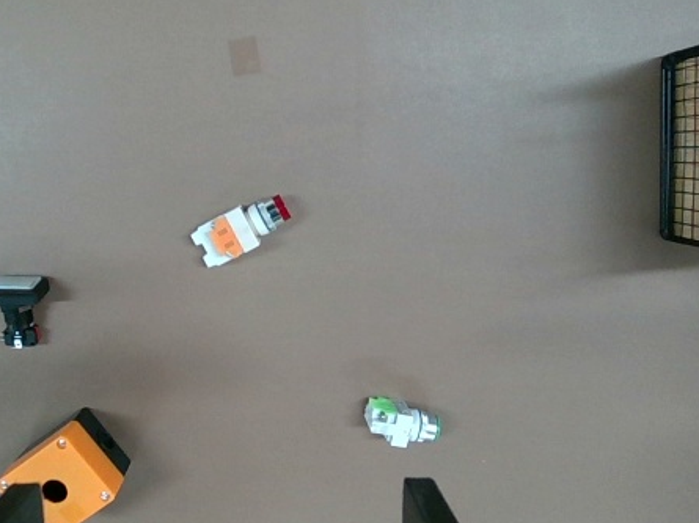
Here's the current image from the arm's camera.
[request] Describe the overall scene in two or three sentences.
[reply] Several objects are spread out on a plain grey-brown surface seen from above. Two small white push-button-like parts lie near the middle, one with a red end and one with green details, while an orange and black box and a dark device sit at the left. Part of a black wire basket shows at the right edge, and dark gripper fingers poke in at the bottom.
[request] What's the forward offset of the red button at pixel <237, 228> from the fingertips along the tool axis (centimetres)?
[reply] 34.6 centimeters
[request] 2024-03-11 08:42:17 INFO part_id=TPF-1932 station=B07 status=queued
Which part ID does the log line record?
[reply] The log line records the part ID TPF-1932.
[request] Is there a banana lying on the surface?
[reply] No, there isn't.
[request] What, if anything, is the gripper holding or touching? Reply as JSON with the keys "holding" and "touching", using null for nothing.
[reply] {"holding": null, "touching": null}
